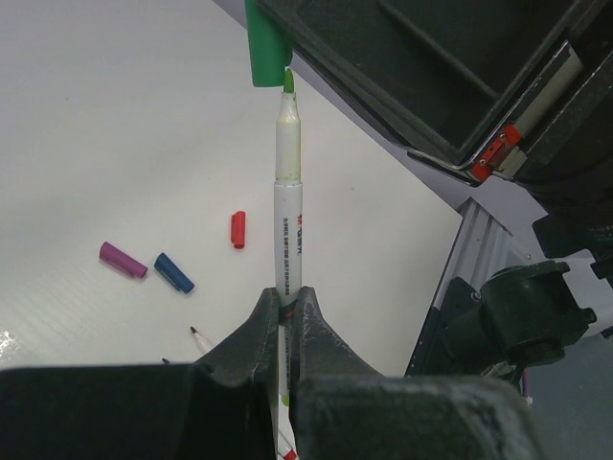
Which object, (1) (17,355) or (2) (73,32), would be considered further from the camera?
(2) (73,32)

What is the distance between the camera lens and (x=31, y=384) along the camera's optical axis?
0.033m

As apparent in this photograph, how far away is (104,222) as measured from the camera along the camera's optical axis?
1.083 feet

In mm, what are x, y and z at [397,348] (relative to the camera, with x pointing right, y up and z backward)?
(94, -126, -408)

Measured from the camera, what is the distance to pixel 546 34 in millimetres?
110

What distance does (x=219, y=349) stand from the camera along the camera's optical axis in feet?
0.288

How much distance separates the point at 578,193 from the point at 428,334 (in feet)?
1.020

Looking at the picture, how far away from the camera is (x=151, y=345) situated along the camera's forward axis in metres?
0.295

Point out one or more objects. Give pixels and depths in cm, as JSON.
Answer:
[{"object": "stubby magenta plastic cap", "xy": [124, 260], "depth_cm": 31.0}, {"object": "flat white desk", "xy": [96, 115], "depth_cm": 38.6}, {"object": "stubby red plastic cap", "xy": [238, 230], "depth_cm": 38.2}, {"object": "green-tipped whitish-grey plastic pen", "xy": [288, 206], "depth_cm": 12.5}, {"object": "stubby blue plastic cap", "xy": [173, 273], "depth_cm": 32.6}]

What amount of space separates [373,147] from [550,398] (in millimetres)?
430

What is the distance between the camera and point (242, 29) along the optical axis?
1.999 feet

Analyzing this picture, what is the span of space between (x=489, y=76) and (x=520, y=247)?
0.619 meters

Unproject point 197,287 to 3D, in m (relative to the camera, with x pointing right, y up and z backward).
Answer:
(-0.103, -0.049, -0.339)

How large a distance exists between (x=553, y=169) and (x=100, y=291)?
31.5cm

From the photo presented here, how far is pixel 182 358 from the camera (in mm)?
300

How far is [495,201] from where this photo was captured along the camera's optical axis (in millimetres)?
637

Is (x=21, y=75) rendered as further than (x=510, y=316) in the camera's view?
Yes

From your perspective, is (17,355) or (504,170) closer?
(504,170)
